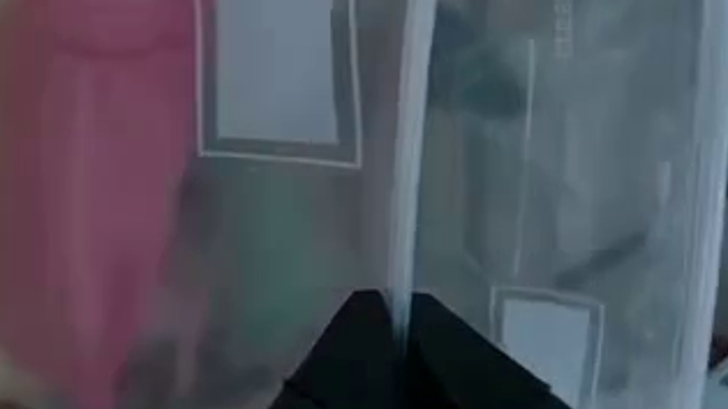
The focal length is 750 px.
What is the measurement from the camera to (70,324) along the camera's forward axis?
0.719 feet

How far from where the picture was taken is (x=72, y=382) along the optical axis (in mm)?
230

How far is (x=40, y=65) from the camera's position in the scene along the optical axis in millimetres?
202

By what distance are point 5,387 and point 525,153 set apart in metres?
0.169

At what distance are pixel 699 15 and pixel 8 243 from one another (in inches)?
7.40

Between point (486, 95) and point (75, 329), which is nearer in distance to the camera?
point (486, 95)

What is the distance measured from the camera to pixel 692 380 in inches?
6.66

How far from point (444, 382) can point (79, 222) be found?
16.2 cm

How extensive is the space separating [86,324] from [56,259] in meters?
0.022

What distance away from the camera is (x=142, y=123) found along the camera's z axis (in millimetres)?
212

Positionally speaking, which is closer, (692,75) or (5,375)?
(692,75)

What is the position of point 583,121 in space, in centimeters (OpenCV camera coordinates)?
(4.7, -1.8, 16.3)

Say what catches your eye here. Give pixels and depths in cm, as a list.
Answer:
- magenta-pink bandage [93, 162]: 20.7 cm

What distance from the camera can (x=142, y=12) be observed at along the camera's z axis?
0.203 meters

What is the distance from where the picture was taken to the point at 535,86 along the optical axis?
0.547ft

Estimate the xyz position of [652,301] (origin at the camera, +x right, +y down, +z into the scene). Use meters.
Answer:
(0.063, 0.021, 0.169)

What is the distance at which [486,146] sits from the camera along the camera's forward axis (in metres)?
0.180

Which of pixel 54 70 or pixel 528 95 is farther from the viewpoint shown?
pixel 54 70
